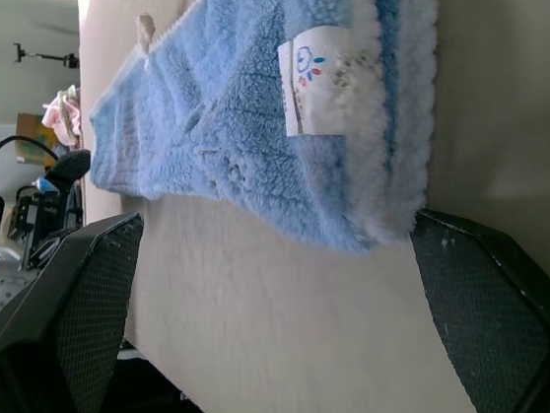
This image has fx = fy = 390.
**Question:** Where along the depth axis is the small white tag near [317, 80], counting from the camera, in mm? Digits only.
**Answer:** 86

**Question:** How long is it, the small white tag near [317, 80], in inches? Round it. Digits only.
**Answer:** 1

